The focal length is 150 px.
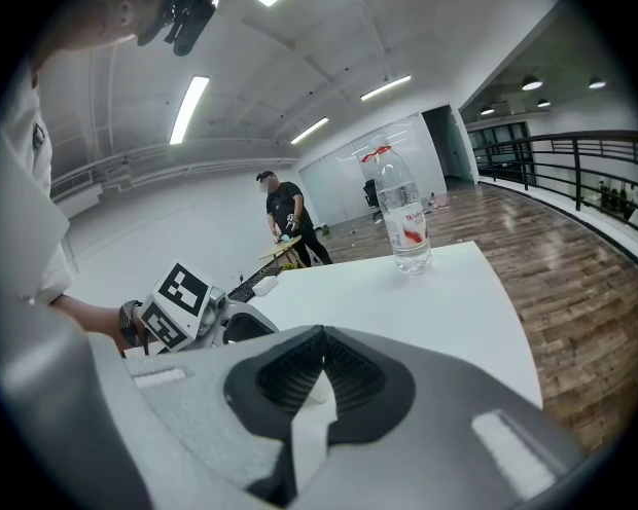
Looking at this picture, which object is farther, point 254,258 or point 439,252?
point 254,258

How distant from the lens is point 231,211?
3.426 meters

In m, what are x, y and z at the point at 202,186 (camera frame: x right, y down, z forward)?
(-2.658, -1.533, 2.898)

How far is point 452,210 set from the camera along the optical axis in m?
2.252

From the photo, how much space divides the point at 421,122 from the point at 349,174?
260.2 cm

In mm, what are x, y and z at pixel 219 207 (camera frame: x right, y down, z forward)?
(-2326, -1107, 3216)

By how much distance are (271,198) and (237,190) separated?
2.439 m

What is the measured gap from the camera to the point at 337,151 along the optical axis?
435.4 centimetres

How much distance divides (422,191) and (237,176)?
5.166 meters

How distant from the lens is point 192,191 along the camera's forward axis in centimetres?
273.8

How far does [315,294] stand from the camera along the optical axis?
1.440ft

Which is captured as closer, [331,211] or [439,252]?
[439,252]

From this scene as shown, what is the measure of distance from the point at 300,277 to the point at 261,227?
12.671 feet

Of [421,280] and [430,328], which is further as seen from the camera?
[421,280]

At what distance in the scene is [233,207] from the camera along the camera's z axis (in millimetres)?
3479

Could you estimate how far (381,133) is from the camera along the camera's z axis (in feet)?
11.631

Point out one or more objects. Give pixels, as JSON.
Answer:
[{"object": "clear plastic water bottle", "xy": [403, 227]}]

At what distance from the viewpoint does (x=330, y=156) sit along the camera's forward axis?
178.13 inches
